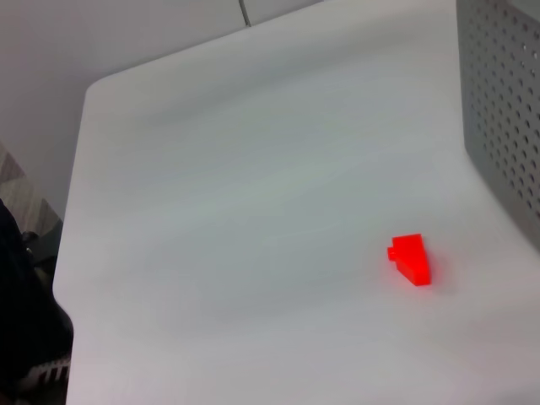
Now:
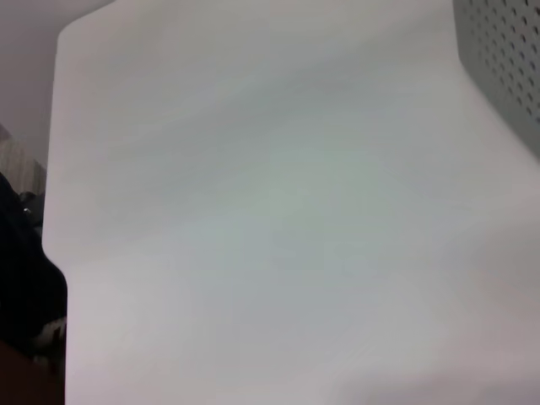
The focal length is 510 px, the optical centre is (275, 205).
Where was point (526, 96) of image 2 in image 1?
[526, 190]
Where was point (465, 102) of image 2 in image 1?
[469, 188]
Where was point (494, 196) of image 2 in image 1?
[494, 281]
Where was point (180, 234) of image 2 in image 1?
[189, 290]
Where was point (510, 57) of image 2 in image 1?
[512, 154]
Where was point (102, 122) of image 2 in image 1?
[123, 175]
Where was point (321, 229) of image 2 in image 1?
[327, 297]
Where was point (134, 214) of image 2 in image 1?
[146, 267]
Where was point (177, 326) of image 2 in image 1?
[179, 383]
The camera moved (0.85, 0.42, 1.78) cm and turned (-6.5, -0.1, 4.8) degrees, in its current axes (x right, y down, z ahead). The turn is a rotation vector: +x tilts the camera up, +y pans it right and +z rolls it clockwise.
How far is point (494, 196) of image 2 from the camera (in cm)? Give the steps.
In image 1: (494, 281)
Lens distortion: small
With the camera's turn undone = (494, 281) rotated by (6.5, 0.1, -4.8) degrees = (496, 204)
Disparity in y = 204 - 196 = 8 px, too small to triangulate
Depth ≈ 30.0 cm
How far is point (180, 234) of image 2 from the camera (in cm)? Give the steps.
In image 1: (189, 290)
Lens distortion: small
With the camera's turn undone = (189, 290) rotated by (6.5, 0.1, -4.8) degrees = (196, 238)
Disparity in x = 196 - 180 = 16 px
Pixels from centre = 196 - 275 = -79 px
Depth = (focal length * move right - pixels from centre * move ahead) / disparity = (510 * 0.85 - (-79) * 1.78) / 16 = (433.5 - (-140.62)) / 16 = 574.12 / 16 = 35.9 cm
